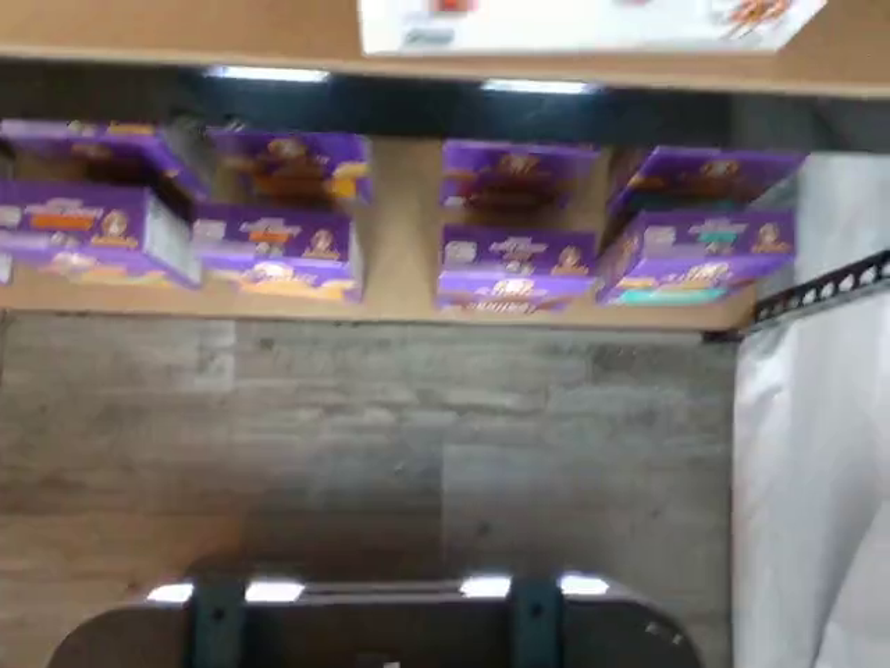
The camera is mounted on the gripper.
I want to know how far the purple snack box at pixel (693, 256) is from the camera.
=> About 74.9 cm.
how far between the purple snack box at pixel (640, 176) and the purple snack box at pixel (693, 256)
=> Around 11.9 cm, point to point.
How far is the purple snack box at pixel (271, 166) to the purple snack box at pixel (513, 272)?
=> That's roughly 27.4 cm.
